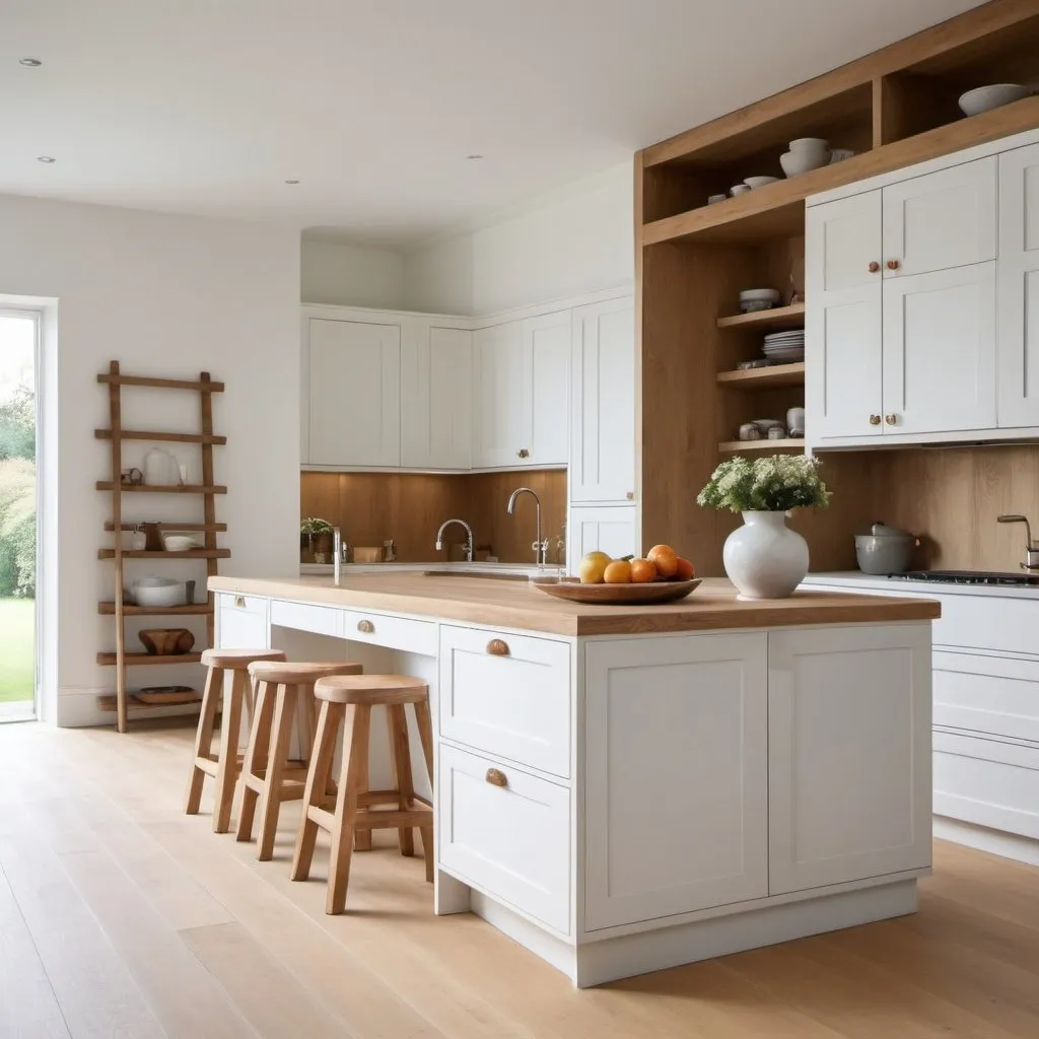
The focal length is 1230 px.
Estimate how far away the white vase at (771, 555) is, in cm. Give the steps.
Edges: (766, 510), (766, 599)
Actual size ≈ 23.0 cm
Apparent size = 599 - 510 = 89 px
Distance = focal length × actual size / apparent size = 1230 × 23.0 / 89 = 317.9 cm
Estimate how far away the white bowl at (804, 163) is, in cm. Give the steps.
Edges: (780, 167), (828, 155)
Actual size ≈ 19.9 cm
Apparent size = √((828 - 780)² + (167 - 155)²) = 49 px
Distance = focal length × actual size / apparent size = 1230 × 19.9 / 49 = 499.5 cm
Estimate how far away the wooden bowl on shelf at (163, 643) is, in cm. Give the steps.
Edges: (139, 639), (195, 639)
Actual size ≈ 30.0 cm
Apparent size = 195 - 139 = 56 px
Distance = focal length × actual size / apparent size = 1230 × 30.0 / 56 = 658.9 cm
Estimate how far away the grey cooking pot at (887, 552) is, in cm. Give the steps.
Edges: (854, 542), (919, 542)
Actual size ≈ 25.9 cm
Apparent size = 919 - 854 = 65 px
Distance = focal length × actual size / apparent size = 1230 × 25.9 / 65 = 490.1 cm
